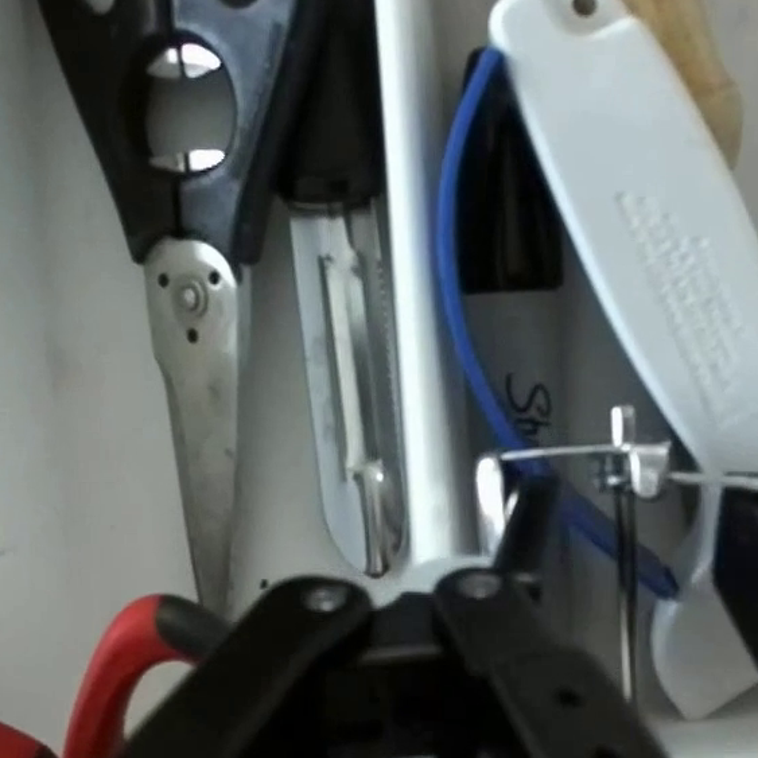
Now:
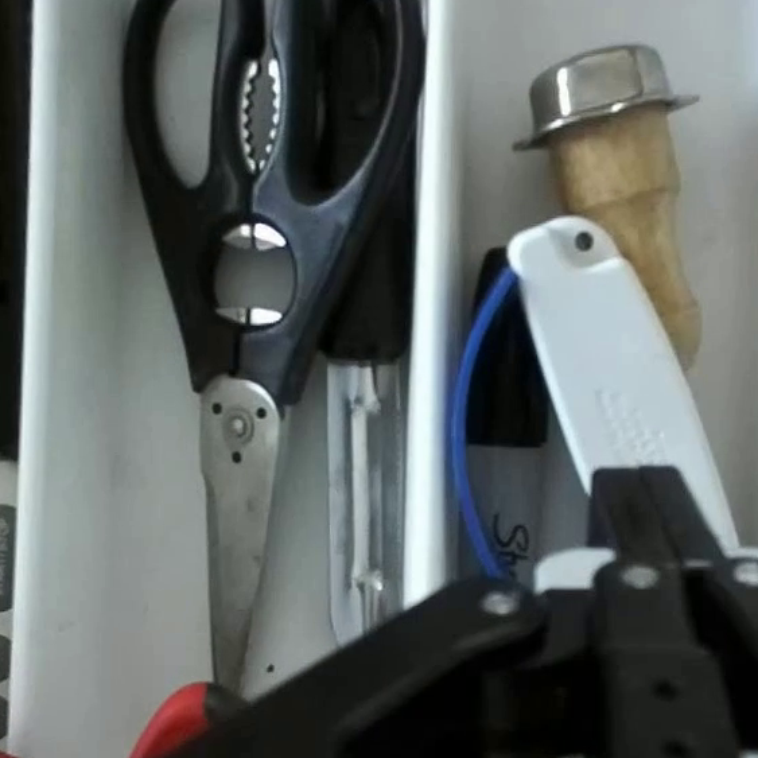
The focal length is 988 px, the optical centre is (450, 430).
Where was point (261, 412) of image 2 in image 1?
[215, 277]
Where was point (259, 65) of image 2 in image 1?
out of view
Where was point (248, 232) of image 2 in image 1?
[175, 57]
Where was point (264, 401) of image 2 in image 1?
[217, 263]
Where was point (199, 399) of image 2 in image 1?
[142, 271]
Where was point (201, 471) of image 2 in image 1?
[154, 357]
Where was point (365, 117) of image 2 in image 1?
out of view
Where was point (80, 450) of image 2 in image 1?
[2, 341]
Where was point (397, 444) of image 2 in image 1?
[383, 303]
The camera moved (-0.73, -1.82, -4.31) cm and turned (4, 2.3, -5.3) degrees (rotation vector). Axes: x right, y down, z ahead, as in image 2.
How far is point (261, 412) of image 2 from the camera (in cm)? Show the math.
Match in image 1: (215, 277)
Lens distortion: small
Corrected for the turn = (215, 277) rotated by (-4, -2.3, 5.3) degrees = (187, 323)
Parallax in y = 323 - 412 = -89 px
Pixels from centre = 323 - 430 = -107 px
Depth = (focal length × move down - pixels from centre × move ahead) / parallax = (988 × (-1.82) - (-107) × (-4.31)) / (-89) = (-1798.16 - 461.17) / (-89) = -2259.33 / (-89) = 25.4 cm
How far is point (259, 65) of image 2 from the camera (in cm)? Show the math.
Match in image 1: out of view, so can't triangulate
Estimated depth ≈ 24.9 cm
